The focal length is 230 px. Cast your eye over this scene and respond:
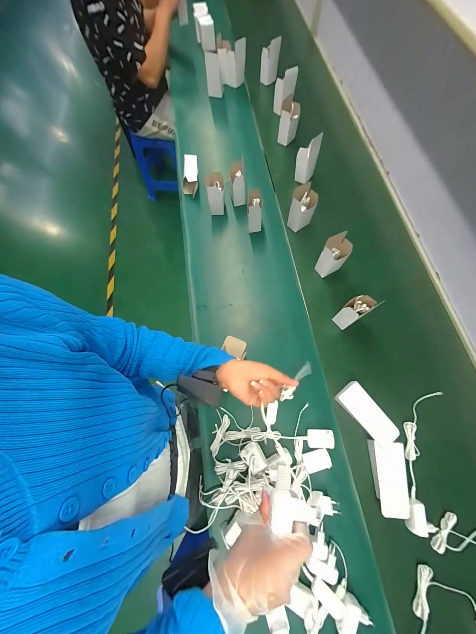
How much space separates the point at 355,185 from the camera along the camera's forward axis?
31.05 inches

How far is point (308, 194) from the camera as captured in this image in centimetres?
70.9

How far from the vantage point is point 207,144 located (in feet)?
3.41

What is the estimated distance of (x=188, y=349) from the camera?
397 mm

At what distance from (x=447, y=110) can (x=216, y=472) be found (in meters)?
1.20

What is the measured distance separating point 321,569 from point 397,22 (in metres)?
1.34

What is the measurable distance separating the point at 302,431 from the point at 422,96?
103.8 centimetres

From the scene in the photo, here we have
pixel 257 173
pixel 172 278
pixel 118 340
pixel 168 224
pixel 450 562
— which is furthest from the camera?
pixel 172 278

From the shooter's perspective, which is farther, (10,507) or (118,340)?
(118,340)

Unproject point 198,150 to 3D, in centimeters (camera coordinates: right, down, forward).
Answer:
(-18.1, -76.5, 106.8)

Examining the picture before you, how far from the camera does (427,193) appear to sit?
0.89 metres

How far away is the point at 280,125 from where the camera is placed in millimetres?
896

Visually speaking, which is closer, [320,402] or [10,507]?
[10,507]

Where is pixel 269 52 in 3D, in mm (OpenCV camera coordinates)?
(133, -1105, 975)

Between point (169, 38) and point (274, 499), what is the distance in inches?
73.61

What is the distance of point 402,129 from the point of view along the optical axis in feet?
2.66

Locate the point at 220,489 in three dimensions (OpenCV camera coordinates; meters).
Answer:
(-0.039, 0.397, 0.535)

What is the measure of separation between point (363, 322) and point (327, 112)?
28.15 inches

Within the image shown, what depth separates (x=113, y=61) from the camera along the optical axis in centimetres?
108.3

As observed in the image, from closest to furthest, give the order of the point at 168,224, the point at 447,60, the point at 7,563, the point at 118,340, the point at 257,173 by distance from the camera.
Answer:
the point at 7,563
the point at 118,340
the point at 447,60
the point at 257,173
the point at 168,224

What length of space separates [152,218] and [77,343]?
2.07m

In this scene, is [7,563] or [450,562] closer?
[7,563]

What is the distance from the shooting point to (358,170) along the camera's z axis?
0.76 meters
